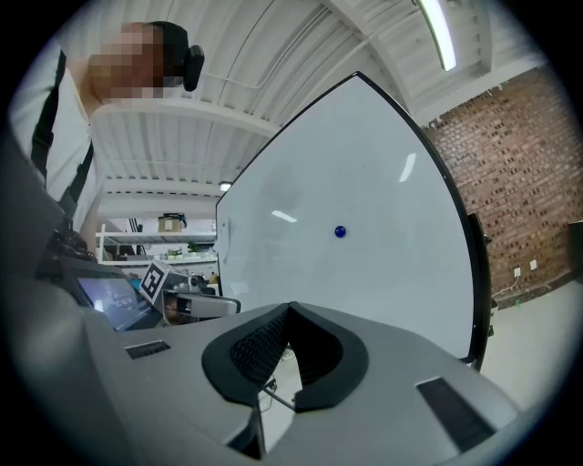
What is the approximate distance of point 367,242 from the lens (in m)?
0.332

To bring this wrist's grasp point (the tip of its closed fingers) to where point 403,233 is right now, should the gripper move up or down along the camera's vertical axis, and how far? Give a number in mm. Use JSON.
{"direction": "up", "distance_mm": 47}

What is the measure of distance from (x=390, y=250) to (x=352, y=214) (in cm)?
13.7

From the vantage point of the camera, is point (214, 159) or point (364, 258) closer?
point (364, 258)

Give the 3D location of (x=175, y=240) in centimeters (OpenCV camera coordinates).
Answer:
(-224.1, 18.6, 219.4)

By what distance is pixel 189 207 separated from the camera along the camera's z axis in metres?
2.735

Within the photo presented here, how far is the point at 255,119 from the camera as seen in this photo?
155.3cm

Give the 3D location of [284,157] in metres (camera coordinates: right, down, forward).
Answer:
(-0.031, -0.330, 0.569)

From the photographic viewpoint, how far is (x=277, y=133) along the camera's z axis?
62.8 centimetres

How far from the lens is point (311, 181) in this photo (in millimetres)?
466

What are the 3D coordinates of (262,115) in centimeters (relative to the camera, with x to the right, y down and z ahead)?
(-40.1, -162.3, 156.8)

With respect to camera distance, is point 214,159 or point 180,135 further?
point 214,159

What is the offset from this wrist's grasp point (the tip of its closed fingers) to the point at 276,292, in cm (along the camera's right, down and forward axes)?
(-5.6, 20.5, 43.9)

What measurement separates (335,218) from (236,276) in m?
0.688

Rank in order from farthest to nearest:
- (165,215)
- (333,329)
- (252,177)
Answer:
(165,215)
(252,177)
(333,329)

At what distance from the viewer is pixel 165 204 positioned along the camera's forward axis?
95.86 inches

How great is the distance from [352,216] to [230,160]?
2.583 m

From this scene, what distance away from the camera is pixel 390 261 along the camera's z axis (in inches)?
11.48

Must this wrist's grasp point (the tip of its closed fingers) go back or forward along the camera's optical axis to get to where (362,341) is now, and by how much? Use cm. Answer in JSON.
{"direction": "back", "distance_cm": 5.4}

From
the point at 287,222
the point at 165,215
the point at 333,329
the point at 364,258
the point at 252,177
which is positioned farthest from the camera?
the point at 165,215

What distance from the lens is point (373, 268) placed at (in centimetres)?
31.8

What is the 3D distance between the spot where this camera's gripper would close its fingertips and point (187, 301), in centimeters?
20.9

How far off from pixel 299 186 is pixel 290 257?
268 mm

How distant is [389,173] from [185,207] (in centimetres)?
362.7

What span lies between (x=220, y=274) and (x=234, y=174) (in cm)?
231.4

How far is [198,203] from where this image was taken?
2.847m

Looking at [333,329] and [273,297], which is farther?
[273,297]
